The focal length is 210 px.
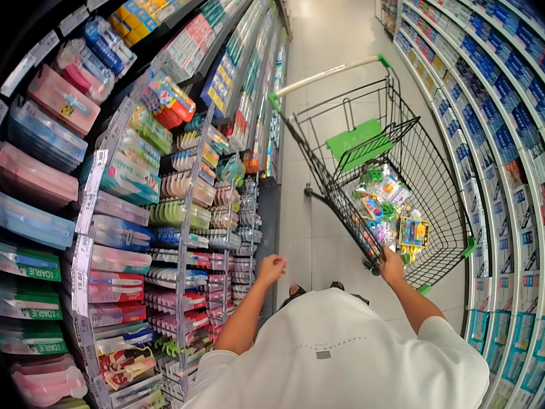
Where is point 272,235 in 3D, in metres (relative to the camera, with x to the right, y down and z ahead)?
(0.001, 0.205, 1.357)

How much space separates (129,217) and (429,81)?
8.106 ft

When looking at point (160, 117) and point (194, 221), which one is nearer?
point (160, 117)

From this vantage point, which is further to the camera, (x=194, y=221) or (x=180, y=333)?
(x=194, y=221)

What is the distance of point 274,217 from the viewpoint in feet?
4.635

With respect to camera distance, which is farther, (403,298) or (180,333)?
(180,333)

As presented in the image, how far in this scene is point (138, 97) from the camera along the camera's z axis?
35.8cm

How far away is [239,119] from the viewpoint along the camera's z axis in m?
0.940

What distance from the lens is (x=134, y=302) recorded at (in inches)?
17.78

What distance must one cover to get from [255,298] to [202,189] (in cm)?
45.5

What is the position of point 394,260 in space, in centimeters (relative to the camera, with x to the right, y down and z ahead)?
(35.3, 16.0, 51.7)

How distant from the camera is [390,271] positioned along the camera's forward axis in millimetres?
501

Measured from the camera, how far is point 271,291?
4.007 ft

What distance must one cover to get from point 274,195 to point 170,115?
0.961 meters

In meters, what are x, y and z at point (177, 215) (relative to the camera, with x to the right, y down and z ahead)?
(-0.304, 0.033, 0.616)

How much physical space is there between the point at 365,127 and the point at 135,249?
0.945m

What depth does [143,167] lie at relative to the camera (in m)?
0.477

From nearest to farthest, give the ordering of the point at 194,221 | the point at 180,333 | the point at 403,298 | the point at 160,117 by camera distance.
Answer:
the point at 403,298, the point at 180,333, the point at 160,117, the point at 194,221

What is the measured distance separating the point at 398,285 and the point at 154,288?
1.128m

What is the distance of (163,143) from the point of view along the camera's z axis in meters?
0.561

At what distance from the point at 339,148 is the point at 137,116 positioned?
726 mm

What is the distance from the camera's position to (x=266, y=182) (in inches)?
56.61

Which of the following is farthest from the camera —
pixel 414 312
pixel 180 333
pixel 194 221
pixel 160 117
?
pixel 194 221
